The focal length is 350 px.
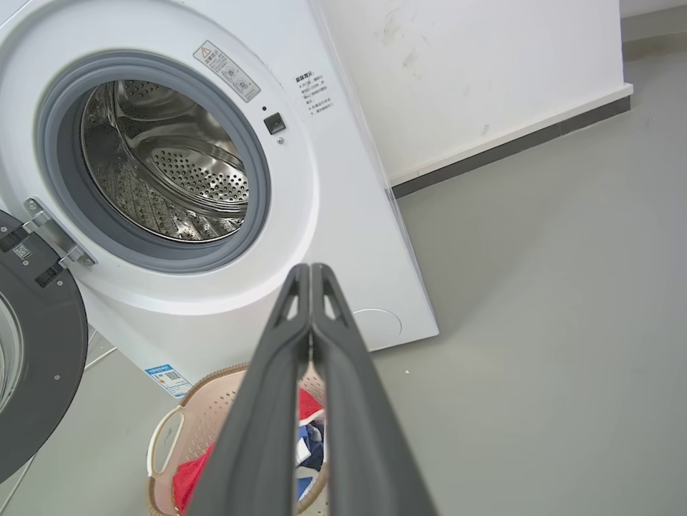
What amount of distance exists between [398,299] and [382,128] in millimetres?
603

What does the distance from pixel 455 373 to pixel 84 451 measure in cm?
92.1

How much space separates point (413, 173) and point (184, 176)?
2.157 feet

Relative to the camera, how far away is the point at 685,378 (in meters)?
0.495

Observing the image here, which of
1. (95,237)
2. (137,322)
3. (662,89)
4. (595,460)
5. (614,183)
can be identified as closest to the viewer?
(595,460)

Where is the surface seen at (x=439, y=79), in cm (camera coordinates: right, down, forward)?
(24.9, -46.9, 94.9)

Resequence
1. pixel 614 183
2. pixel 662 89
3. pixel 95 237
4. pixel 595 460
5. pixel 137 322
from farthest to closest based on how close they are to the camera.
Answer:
pixel 662 89
pixel 614 183
pixel 137 322
pixel 95 237
pixel 595 460

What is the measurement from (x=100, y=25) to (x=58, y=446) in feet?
3.485

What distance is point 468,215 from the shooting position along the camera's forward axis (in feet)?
3.106

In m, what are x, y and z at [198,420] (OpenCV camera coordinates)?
(-0.260, 0.291, 0.610)

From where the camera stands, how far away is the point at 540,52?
3.011 feet

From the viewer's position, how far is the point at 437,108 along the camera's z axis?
99.3 cm

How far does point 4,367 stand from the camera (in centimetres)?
45.8

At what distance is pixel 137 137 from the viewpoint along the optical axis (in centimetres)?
80.6

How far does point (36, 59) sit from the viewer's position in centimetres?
38.6

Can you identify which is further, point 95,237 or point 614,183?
point 614,183

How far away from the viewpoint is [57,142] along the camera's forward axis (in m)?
0.454

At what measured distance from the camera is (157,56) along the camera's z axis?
39.4cm

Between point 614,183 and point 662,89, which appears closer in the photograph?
point 614,183

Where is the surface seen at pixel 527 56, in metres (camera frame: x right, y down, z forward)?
(0.463, -0.509, 0.920)

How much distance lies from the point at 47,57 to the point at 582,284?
34.88 inches

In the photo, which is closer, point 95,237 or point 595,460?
point 595,460

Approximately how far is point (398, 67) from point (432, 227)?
42.8 centimetres
